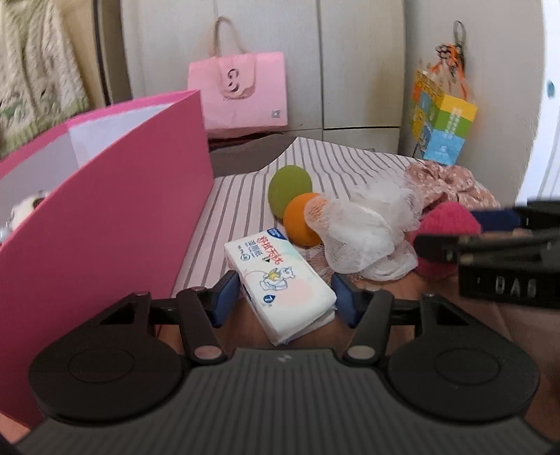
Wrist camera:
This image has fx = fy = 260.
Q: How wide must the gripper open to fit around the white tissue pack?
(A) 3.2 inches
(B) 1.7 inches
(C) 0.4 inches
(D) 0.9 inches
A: B
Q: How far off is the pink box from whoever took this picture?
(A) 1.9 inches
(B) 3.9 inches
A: B
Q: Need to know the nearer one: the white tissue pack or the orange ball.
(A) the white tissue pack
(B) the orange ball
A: A
